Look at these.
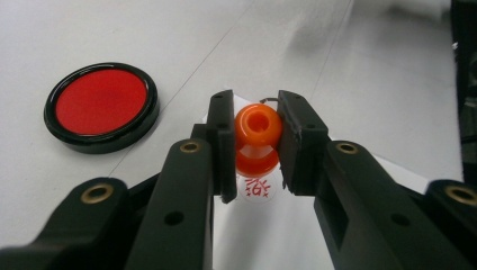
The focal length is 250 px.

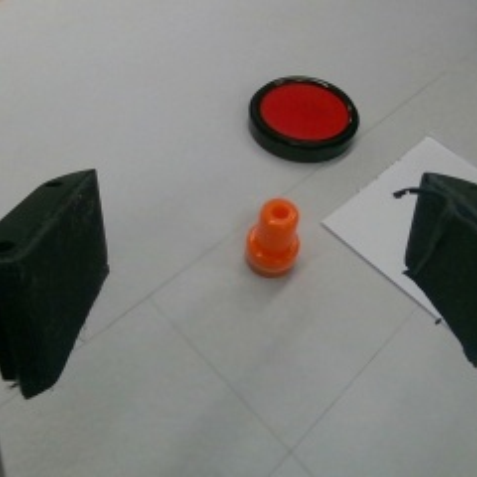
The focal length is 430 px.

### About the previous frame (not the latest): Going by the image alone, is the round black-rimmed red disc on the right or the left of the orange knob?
left

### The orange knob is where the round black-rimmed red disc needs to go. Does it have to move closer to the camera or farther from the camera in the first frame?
closer

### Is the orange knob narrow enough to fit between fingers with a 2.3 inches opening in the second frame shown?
yes

